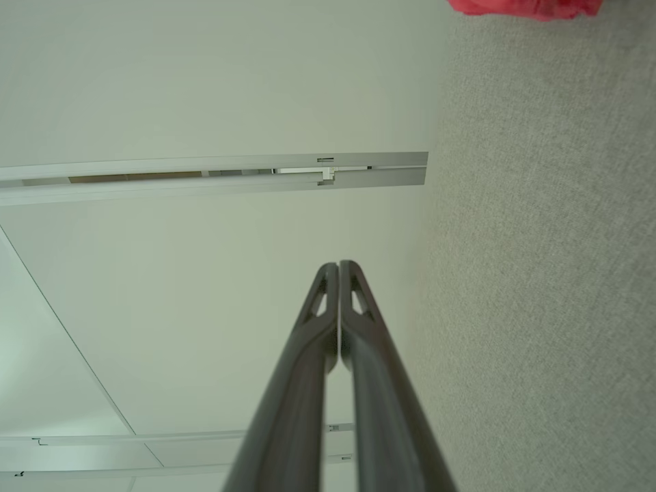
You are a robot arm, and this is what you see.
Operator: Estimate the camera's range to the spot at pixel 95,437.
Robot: 120.1 centimetres.
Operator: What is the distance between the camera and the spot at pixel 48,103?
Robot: 62.7 centimetres.
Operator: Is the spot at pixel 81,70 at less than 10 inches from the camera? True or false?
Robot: False.
